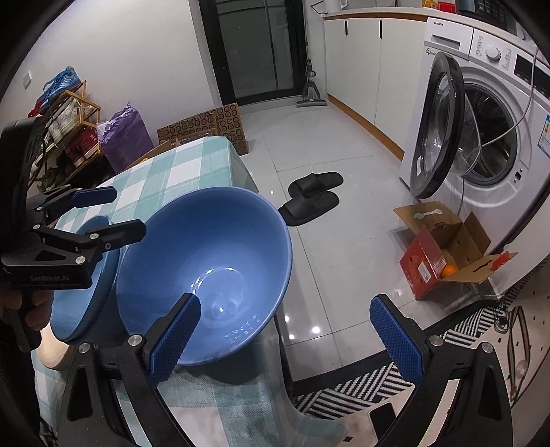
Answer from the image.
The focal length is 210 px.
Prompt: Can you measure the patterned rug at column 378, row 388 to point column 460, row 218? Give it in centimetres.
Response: 66.3 centimetres

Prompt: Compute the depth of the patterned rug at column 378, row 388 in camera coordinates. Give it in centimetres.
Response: 46.5 centimetres

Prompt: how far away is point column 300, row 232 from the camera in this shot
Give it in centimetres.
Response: 81.9 centimetres

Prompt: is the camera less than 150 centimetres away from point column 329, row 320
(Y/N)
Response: Y

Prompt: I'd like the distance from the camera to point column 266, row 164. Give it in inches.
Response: 43.9 inches

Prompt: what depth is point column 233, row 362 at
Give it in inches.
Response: 7.3 inches

